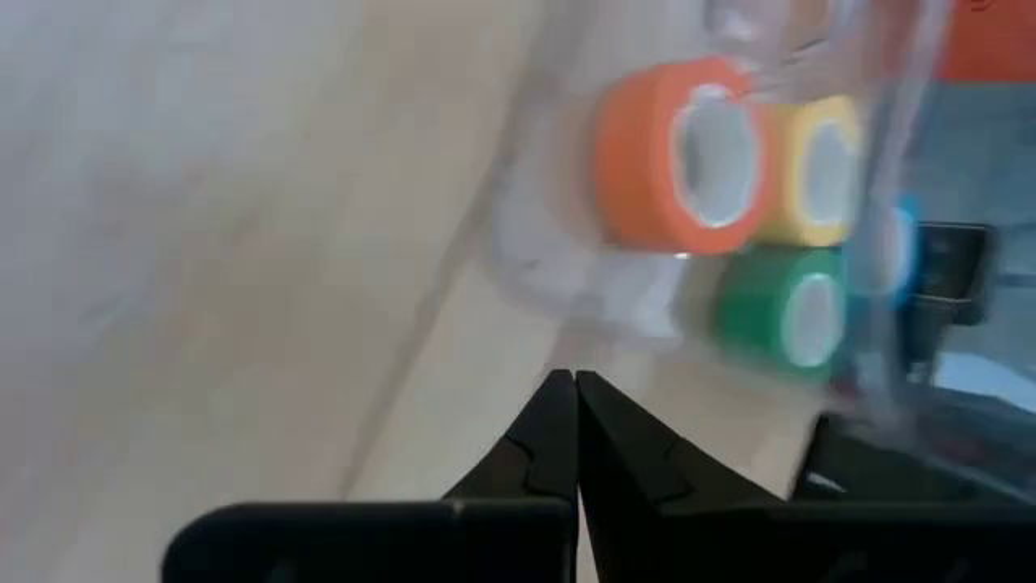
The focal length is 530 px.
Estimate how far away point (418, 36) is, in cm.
13.4
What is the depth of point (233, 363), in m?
0.118
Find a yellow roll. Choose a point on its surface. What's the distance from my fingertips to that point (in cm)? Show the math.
Where the fingertips would meet: at (570, 388), depth ≈ 11.0 cm
Yellow roll: at (811, 217), depth ≈ 19.3 cm
Forward = object depth - fingertip depth = 19.3 - 11.0 = 8.3 cm
Right of the fingertips ≈ 9.7 cm
Down from the fingertips ≈ -4.9 cm
Distance = √(forward² + right² + down²) = √(8.3² + 9.7² + (-4.9)²) = 13.7 cm
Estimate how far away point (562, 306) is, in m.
0.172
